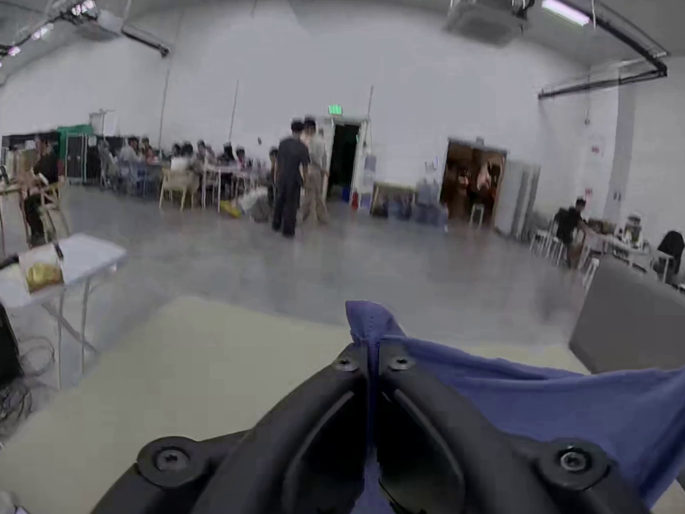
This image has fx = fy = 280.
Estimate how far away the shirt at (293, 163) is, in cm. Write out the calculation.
True span ≈ 64.6 cm
Edge pixels: (293, 137), (293, 183)
Span in pixels = 183 - 137 = 46 px
Distance from the camera = focal length * true span / span in pixels = 280 * 64.6 / 46 = 393.2 cm
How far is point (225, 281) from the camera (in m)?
2.40
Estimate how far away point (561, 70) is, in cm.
595.7
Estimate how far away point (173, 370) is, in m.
0.72
